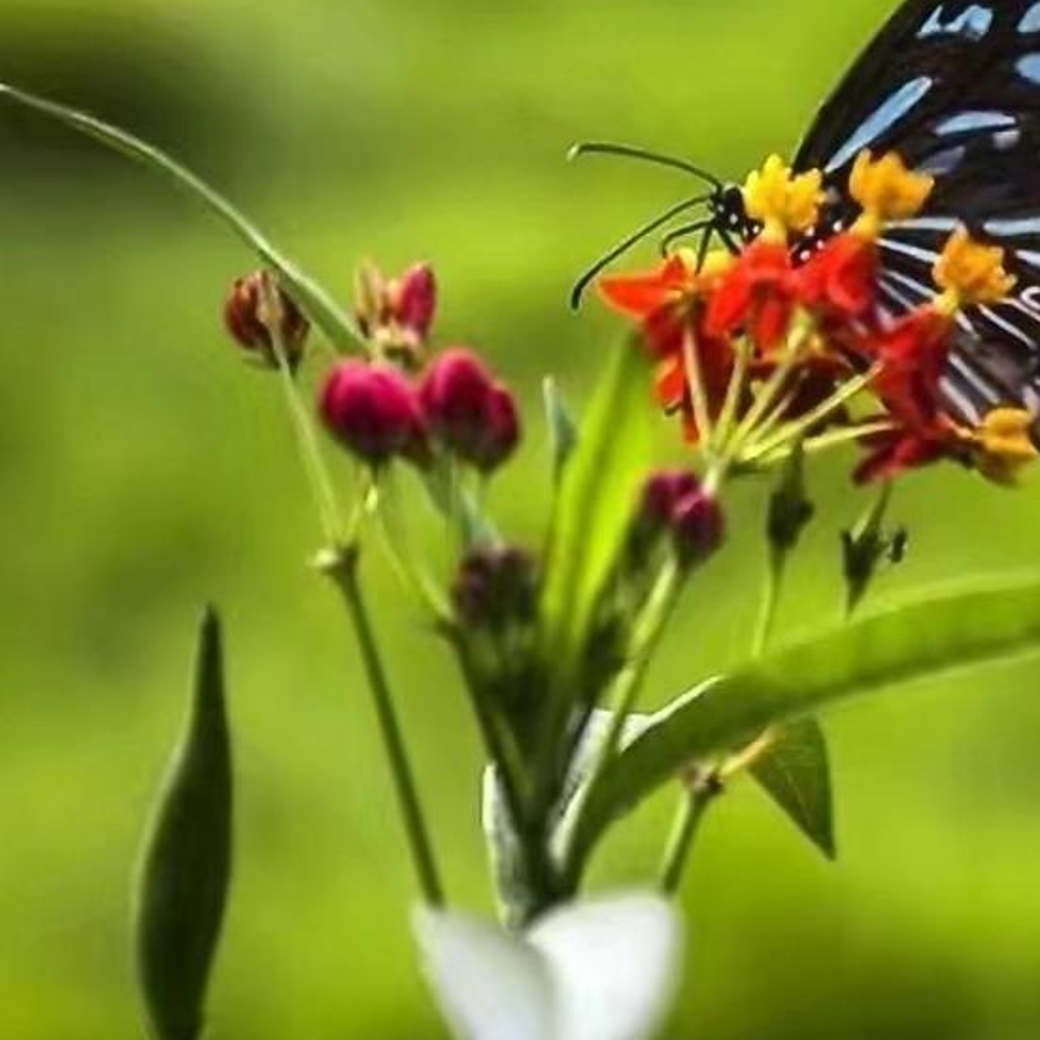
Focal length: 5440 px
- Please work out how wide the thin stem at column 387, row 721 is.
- 0.2 centimetres
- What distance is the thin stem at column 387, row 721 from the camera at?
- 51.0 centimetres
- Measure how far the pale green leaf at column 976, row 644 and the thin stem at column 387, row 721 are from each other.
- 5.6 centimetres
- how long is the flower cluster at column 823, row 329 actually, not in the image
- 4.4 centimetres
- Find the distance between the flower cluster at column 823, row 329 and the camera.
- 52.6 centimetres
